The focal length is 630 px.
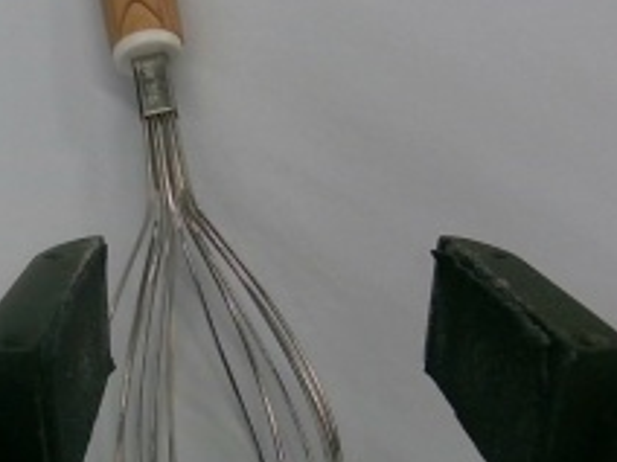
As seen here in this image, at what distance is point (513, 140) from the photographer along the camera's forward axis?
20.1 centimetres

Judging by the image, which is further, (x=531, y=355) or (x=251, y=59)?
(x=251, y=59)

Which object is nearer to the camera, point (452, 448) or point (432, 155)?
point (452, 448)

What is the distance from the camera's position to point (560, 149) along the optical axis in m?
0.202

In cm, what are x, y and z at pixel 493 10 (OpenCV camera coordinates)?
(5.9, -7.1, 21.7)

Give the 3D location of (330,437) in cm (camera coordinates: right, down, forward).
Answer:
(0.5, 5.4, 16.3)

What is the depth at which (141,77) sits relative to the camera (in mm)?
173

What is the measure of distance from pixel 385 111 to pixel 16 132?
0.111 m

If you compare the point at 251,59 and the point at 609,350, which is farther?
the point at 251,59

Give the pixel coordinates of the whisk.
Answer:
(202, 353)

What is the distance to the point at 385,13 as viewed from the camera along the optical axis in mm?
211

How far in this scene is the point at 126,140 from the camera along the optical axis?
18.3 centimetres

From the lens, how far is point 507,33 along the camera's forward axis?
214mm

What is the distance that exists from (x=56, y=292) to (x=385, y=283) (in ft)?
0.375

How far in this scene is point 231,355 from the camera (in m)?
0.165

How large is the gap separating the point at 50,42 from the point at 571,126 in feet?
0.533

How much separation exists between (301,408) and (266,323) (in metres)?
0.024

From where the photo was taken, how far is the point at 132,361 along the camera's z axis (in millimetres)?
161
